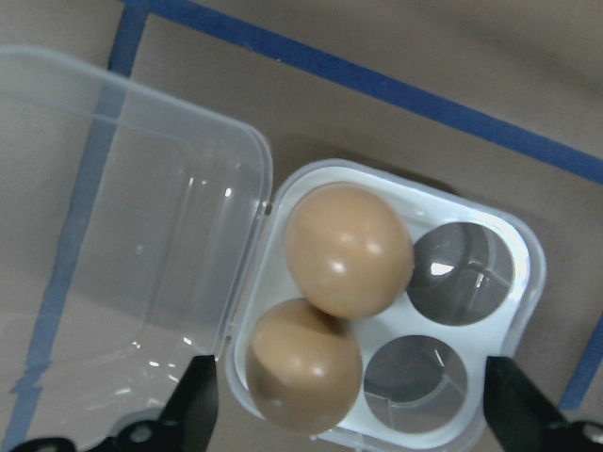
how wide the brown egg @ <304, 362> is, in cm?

Somewhere near 3.8 cm.

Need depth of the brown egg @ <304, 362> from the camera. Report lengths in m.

Depth: 0.132 m.

